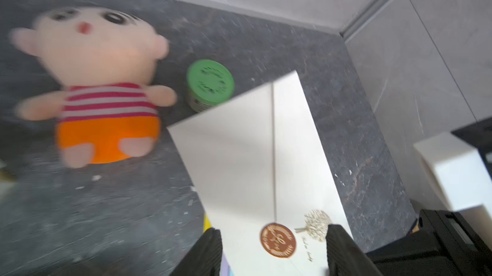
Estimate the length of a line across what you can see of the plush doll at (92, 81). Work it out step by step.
True size ≈ 16.2 cm
Opposite edges: (81, 6), (105, 163)
Apparent size = √((105 − 81)² + (163 − 6)²) = 159 px
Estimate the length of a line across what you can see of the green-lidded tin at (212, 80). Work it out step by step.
True size ≈ 7.3 cm
Opposite edges: (187, 90), (231, 74)
Apparent size = √((231 − 187)² + (90 − 74)²) = 47 px
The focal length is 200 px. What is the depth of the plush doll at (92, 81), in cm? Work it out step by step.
Distance from the camera = focal length × true size ÷ apparent size = 200 × 16.2 ÷ 159 = 20.4 cm
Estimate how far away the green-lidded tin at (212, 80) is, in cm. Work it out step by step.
Distance from the camera = focal length × true size ÷ apparent size = 200 × 7.3 ÷ 47 = 31.1 cm
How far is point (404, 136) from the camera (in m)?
0.60
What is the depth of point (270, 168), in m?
0.15
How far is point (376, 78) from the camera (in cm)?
63.4
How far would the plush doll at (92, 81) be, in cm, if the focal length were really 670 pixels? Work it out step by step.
Distance from the camera = focal length × true size ÷ apparent size = 670 × 16.2 ÷ 159 = 68.3 cm
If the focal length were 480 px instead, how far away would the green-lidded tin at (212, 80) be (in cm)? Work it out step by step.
Distance from the camera = focal length × true size ÷ apparent size = 480 × 7.3 ÷ 47 = 74.6 cm
